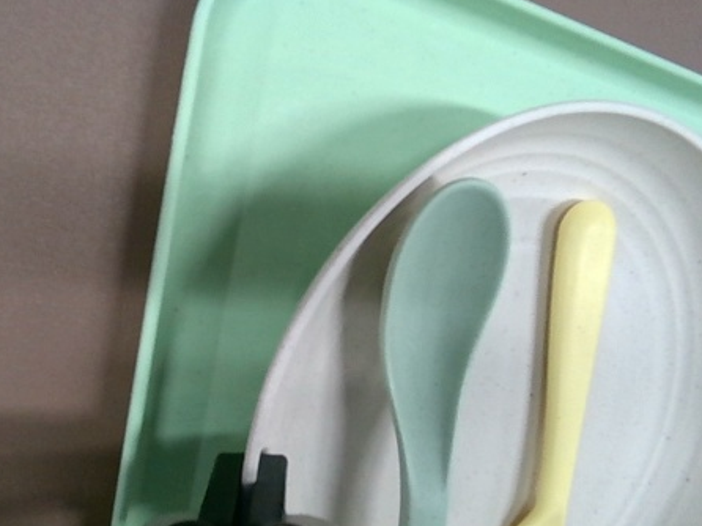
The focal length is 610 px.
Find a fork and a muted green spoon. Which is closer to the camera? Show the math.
Fork: at (586, 237), depth ≈ 17.3 cm
Muted green spoon: at (446, 270), depth ≈ 15.2 cm
Depths: 15.2 < 17.3
Answer: muted green spoon
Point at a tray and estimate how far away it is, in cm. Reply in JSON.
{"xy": [348, 55], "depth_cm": 16.6}
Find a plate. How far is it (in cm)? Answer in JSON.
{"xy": [677, 399], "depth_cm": 20.2}
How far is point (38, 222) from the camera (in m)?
0.149
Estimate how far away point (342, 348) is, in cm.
15.9
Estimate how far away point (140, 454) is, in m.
0.160
